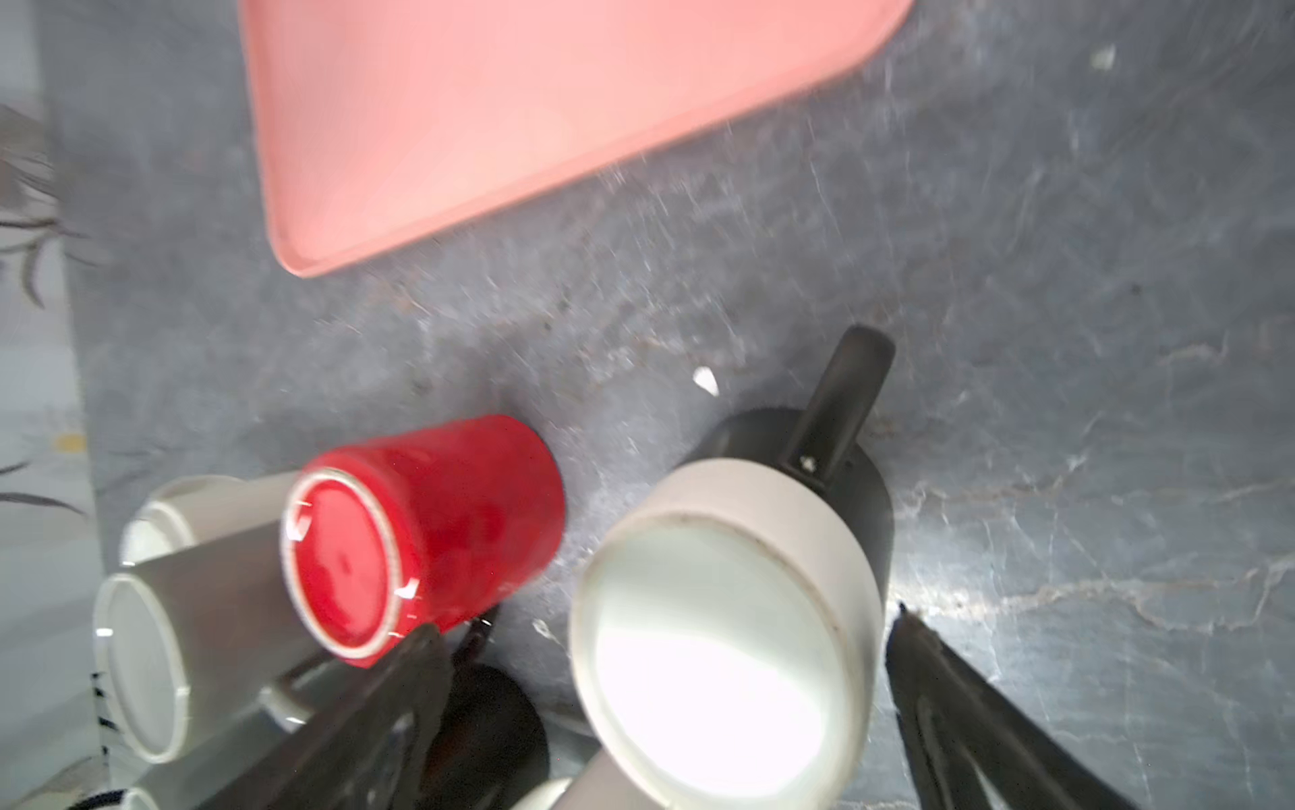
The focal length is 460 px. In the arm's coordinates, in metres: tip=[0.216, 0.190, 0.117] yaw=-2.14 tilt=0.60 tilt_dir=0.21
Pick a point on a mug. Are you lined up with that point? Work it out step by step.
Mug: pixel (199, 634)
Spot straight below the gripper: (675, 630)
Offset right in the picture ~ -0.203 m
Offset up in the picture ~ -0.046 m
Picture right, in the arm's axes = (cos(yaw), sin(yaw)) = (cos(-2.14), sin(-2.14)) = (-0.539, -0.842)
Picture up, in the arm's axes = (-sin(yaw), cos(yaw)) = (0.842, -0.539)
Move = offset right * picture right + offset up * picture up = -0.203 * (-0.539, -0.842) + (-0.046) * (0.842, -0.539) = (0.071, 0.196) m
Goal = tip + move = (0.216, 0.190) + (0.071, 0.196) = (0.287, 0.386) m
Distance to move = sqrt(0.071**2 + 0.196**2) = 0.208 m
Lined up (within 0.02 m)? 0.208 >= 0.02, so no
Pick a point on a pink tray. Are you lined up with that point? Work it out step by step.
Pink tray: pixel (429, 111)
Spot straight below the gripper: (675, 630)
Offset right in the picture ~ -0.189 m
Offset up in the picture ~ 0.186 m
Picture right, in the arm's axes = (cos(yaw), sin(yaw)) = (cos(-2.14), sin(-2.14)) = (-0.539, -0.842)
Picture up, in the arm's axes = (-sin(yaw), cos(yaw)) = (0.842, -0.539)
Move = offset right * picture right + offset up * picture up = -0.189 * (-0.539, -0.842) + 0.186 * (0.842, -0.539) = (0.258, 0.059) m
Goal = tip + move = (0.216, 0.190) + (0.258, 0.059) = (0.474, 0.249) m
Distance to move = sqrt(0.258**2 + 0.059**2) = 0.265 m
Lined up (within 0.02 m)? 0.265 >= 0.02, so no
